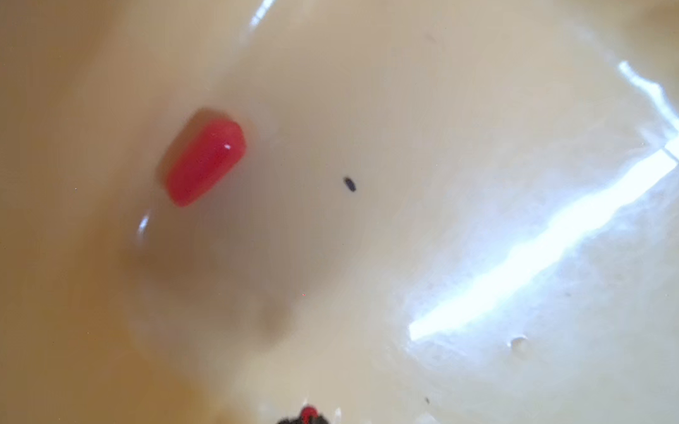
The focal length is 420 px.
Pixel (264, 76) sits 11 cm from the camera.
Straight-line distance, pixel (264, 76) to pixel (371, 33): 3 cm.
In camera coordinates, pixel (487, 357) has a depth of 13 cm.
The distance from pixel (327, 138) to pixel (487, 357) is 7 cm.
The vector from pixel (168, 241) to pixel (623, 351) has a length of 13 cm.
